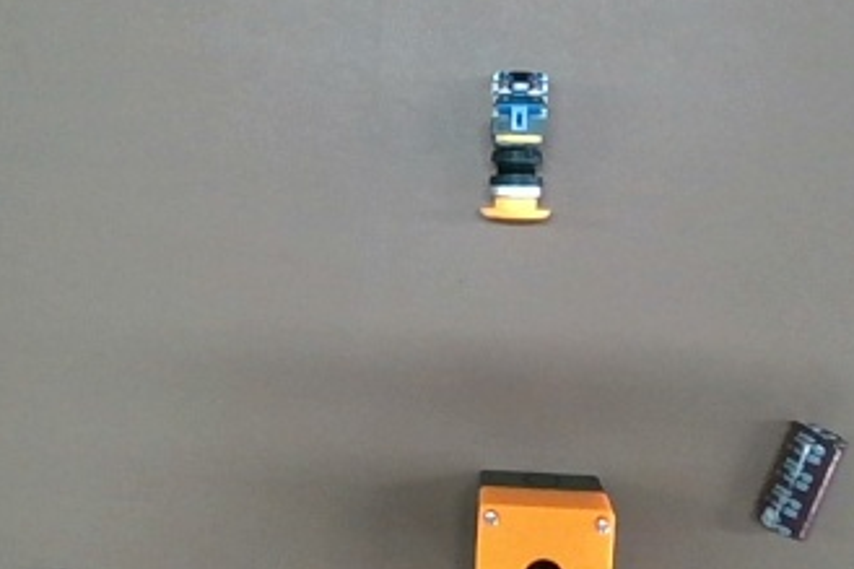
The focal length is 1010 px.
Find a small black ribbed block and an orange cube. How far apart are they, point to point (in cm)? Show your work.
Small black ribbed block: at (798, 481), depth: about 55.9 cm
Orange cube: at (546, 567), depth: about 53.9 cm
Difference in the image plane: about 14.9 cm
Depth difference = 55.9 - 53.9 = 2.0 cm
Total distance = sqrt(difference in the image plane^2 + depth difference^2) = sqrt(14.9^2 + 2.0^2) = 15.0 cm
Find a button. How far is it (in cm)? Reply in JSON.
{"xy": [520, 146], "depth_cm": 54.3}
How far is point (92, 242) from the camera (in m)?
0.59
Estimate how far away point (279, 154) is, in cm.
58.1
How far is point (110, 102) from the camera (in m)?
0.58
